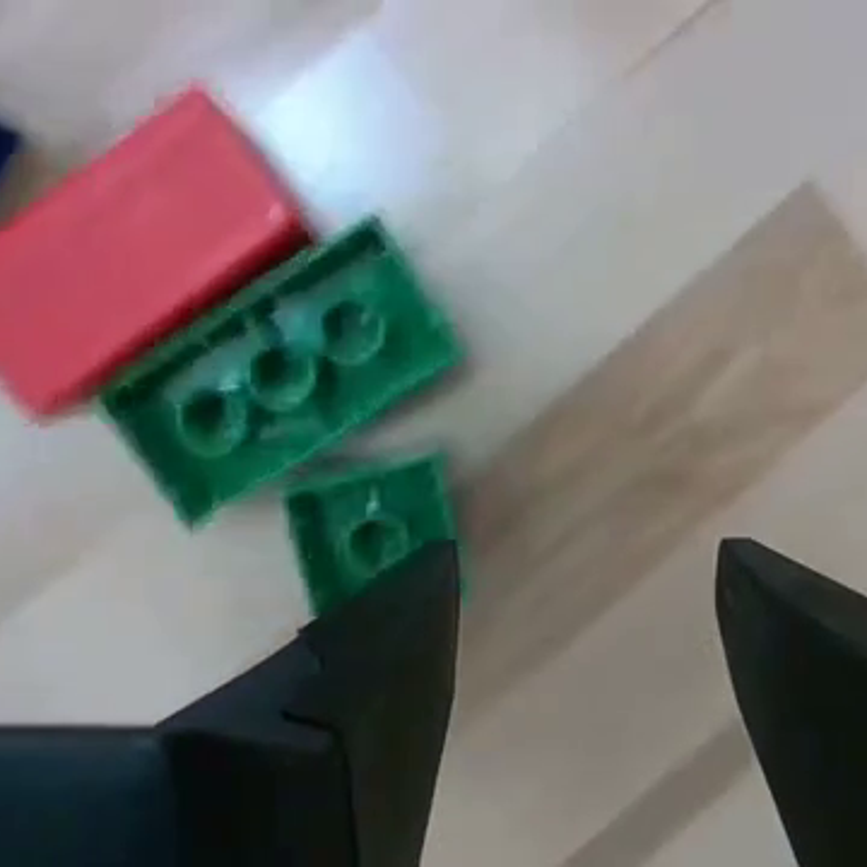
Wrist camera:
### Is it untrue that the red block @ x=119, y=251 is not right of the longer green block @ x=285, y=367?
no

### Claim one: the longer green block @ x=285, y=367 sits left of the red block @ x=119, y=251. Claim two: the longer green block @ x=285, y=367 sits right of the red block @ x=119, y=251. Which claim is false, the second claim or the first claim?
the first claim

